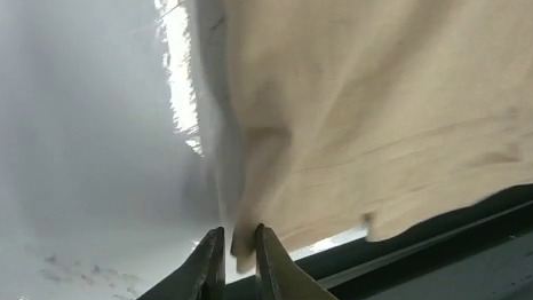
Measured at the fingertips, my distance to the tan cloth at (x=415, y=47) is 9 centimeters.
